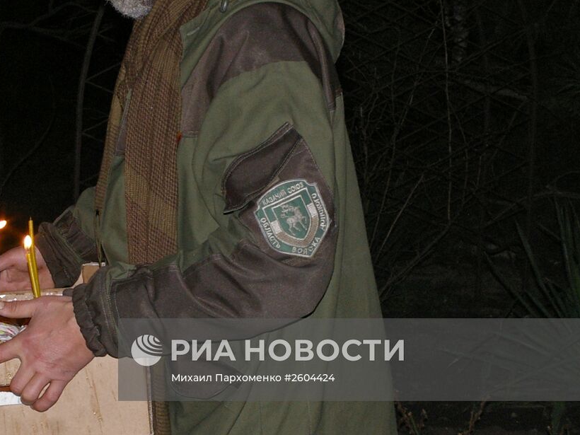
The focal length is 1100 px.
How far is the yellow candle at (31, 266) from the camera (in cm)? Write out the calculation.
Edges: (26, 235), (38, 297)
Physical size ≈ 13.5 cm
Size in pixels = √((38 - 26)² + (297 - 235)²) = 63 px
Depth = focal length · physical size / size in pixels = 1100 · 13.5 / 63 = 235.7 cm
